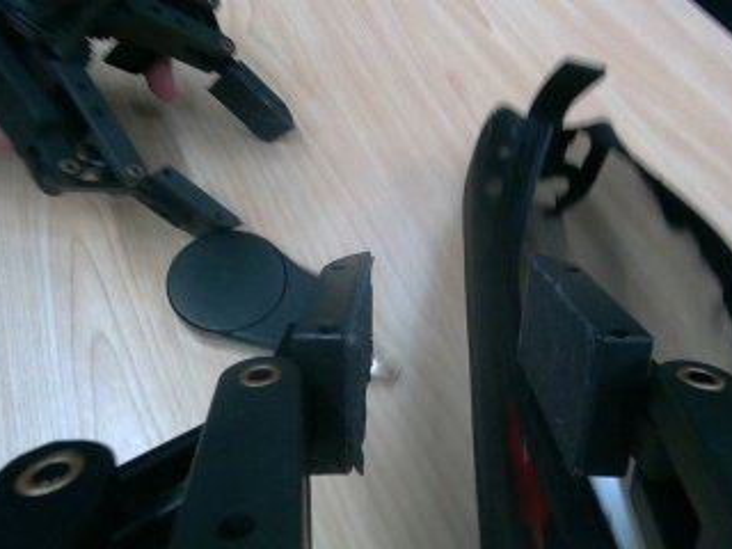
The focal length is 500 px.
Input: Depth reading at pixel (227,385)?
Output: Around 69 millimeters.
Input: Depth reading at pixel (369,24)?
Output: Around 330 millimeters.
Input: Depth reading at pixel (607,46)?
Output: Around 347 millimeters.
